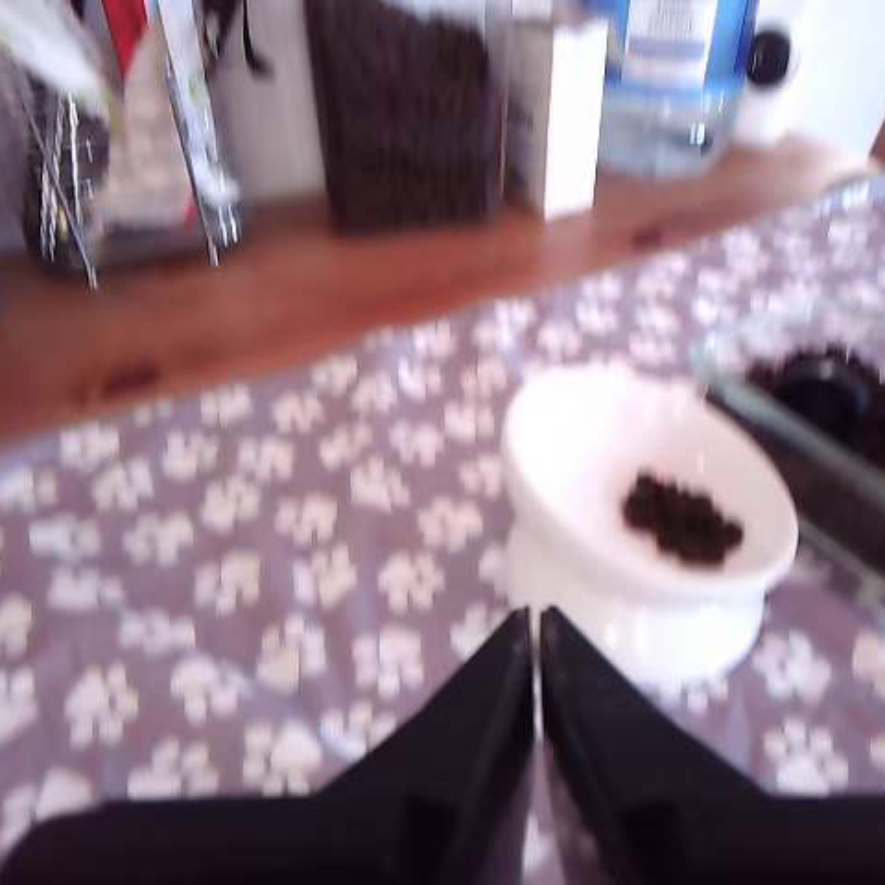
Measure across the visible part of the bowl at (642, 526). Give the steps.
Actual size ≈ 11.3 cm
Edge pixels: (504, 457), (774, 586)
Size in pixels = √((774 - 504)² + (586 - 457)²) = 299 px
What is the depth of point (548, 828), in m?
0.299
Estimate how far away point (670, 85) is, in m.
0.719
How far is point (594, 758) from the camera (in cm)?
8.6
